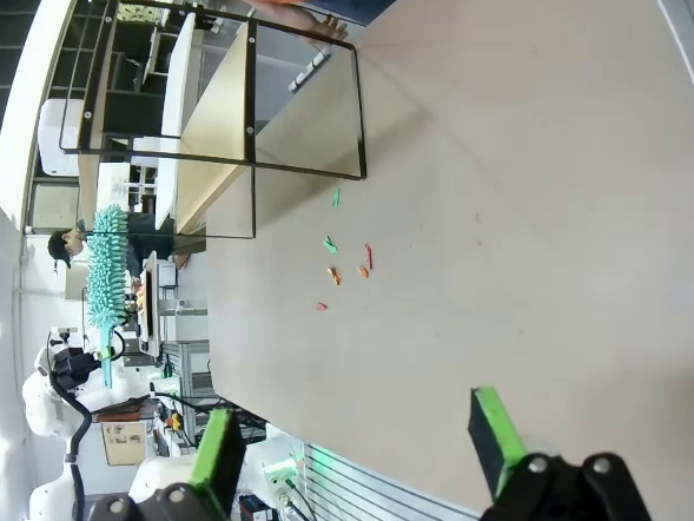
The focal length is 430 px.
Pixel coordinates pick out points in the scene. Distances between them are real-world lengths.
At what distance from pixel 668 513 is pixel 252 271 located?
812mm

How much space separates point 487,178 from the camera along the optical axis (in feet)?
1.215

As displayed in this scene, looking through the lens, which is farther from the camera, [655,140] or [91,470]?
[91,470]

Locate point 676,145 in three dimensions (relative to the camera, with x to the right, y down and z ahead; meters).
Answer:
(0.226, -0.081, 0.221)

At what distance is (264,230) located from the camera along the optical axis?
0.816 meters

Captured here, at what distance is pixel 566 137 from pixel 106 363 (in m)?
0.934

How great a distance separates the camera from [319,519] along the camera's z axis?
2.965ft

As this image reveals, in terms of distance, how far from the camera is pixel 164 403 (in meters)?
2.489

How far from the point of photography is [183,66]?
2.082 meters

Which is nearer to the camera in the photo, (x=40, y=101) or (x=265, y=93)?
(x=265, y=93)

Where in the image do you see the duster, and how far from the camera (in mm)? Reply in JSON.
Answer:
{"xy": [108, 262], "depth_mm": 832}

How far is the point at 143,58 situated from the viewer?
199.31 inches

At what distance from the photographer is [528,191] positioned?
1.094 feet

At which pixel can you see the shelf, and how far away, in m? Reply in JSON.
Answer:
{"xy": [223, 114], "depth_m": 0.518}

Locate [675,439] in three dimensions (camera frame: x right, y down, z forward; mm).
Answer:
(229, 121, 211)

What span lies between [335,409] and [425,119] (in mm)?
410

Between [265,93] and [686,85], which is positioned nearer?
[686,85]

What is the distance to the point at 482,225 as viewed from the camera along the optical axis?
375 mm
